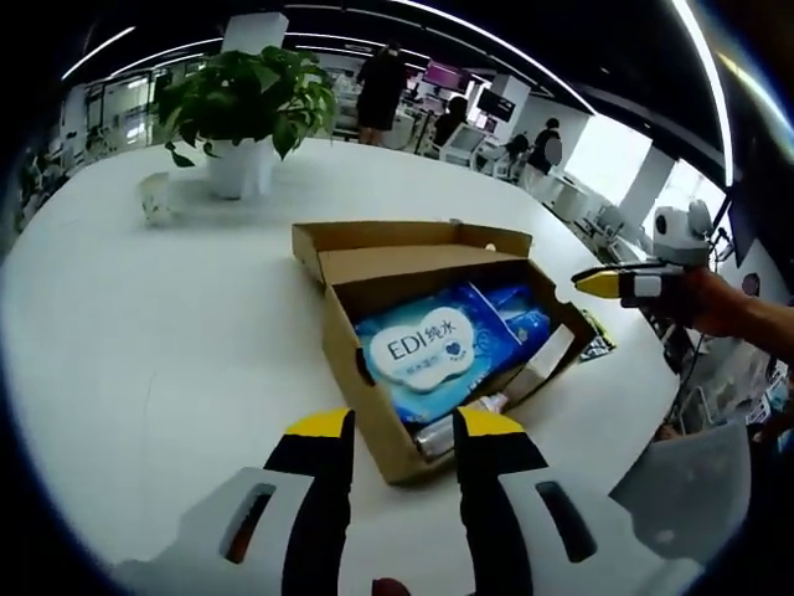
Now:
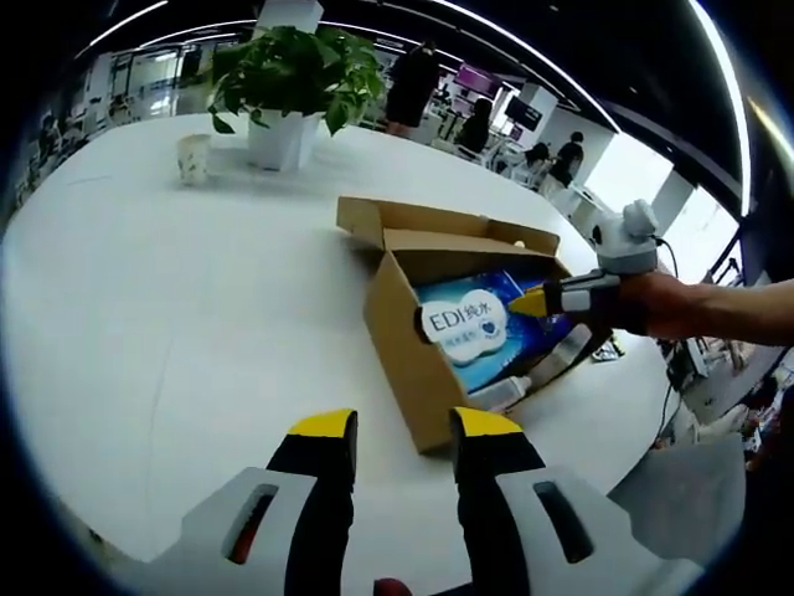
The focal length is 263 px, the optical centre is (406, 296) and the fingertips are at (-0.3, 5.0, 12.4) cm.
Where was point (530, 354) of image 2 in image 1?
[501, 372]
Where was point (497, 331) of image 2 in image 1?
[462, 352]
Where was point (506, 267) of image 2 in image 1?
[472, 278]
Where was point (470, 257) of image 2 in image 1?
[427, 276]
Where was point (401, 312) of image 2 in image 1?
[347, 350]
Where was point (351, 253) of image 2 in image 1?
[308, 283]
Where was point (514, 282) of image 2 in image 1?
[481, 294]
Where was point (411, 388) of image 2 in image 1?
[369, 424]
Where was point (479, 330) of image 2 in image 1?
[442, 353]
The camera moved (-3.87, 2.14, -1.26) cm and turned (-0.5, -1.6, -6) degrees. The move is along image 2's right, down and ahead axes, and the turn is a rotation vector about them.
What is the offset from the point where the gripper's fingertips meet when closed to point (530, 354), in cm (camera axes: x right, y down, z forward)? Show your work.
Match in image 1: (501, 372)
Lens distortion: too large to triangulate
Estimated depth: about 26.8 cm
Right of the camera: about 13.9 cm
Down from the camera: about 6.5 cm
From the fingertips = (right, down, depth) - fingertips = (13.9, 6.5, 26.8) - (-0.3, 5.0, 12.4) = (14.2, 1.5, 14.4) cm
Would closing now pinch that exact spot? no
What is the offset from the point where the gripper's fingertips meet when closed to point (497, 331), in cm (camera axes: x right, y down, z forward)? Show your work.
Match in image 1: (462, 352)
Lens distortion: too large to triangulate
Estimated depth: about 26.4 cm
Right of the camera: about 9.5 cm
Down from the camera: about 3.7 cm
From the fingertips = (right, down, depth) - fingertips = (9.5, 3.7, 26.4) - (-0.3, 5.0, 12.4) = (9.8, -1.3, 14.0) cm
Would closing now pinch that exact spot? no
